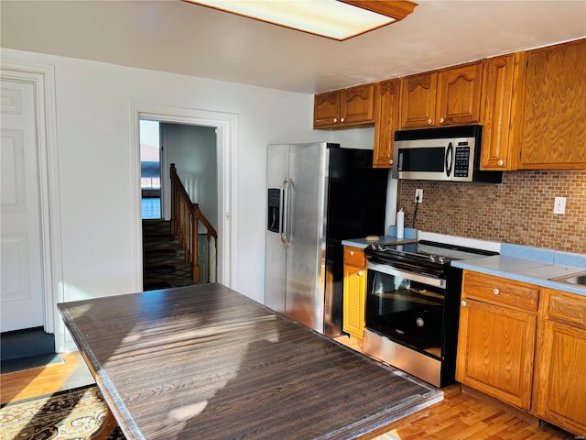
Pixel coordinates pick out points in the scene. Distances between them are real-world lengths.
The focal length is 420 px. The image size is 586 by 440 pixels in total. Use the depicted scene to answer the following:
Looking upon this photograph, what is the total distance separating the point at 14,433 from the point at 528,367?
2912mm

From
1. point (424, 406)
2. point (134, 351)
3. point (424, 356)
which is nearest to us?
point (424, 406)

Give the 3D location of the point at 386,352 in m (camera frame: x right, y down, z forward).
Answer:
(0.73, 1.04, 3.28)

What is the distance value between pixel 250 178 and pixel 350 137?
3.91 feet

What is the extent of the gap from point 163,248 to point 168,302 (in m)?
3.68

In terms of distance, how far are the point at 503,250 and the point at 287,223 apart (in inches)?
71.4

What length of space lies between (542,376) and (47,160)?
361 centimetres

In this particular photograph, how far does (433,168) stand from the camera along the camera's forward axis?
314 cm

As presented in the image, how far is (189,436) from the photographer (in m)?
1.04

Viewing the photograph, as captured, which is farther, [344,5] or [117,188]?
[117,188]

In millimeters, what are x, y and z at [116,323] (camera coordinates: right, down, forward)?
(-761, 445, 1808)

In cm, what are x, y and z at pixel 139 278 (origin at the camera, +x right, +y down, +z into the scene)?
(-131, 50, 358)

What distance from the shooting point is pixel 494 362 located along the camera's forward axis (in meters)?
2.61

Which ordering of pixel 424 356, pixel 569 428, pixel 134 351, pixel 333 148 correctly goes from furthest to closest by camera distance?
1. pixel 333 148
2. pixel 424 356
3. pixel 569 428
4. pixel 134 351

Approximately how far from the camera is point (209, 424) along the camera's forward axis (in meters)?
1.09

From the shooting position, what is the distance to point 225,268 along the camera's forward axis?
4098 millimetres

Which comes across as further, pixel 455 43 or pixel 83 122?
pixel 83 122

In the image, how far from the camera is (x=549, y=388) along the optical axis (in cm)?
235

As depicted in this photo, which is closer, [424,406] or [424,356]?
[424,406]

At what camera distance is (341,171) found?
361 centimetres

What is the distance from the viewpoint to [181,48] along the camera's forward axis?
2.85 m

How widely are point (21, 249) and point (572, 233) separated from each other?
402cm

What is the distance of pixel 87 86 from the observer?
3.23 meters
